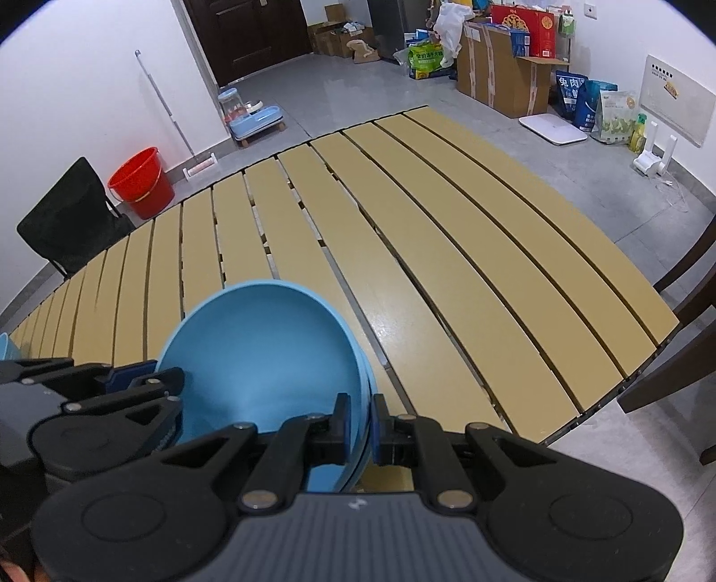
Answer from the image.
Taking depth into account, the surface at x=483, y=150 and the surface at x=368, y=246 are 23.7 centimetres apart.
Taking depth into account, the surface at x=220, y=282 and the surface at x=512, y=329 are 29.8 centimetres apart.
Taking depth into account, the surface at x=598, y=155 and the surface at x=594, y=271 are 142.9 centimetres apart.
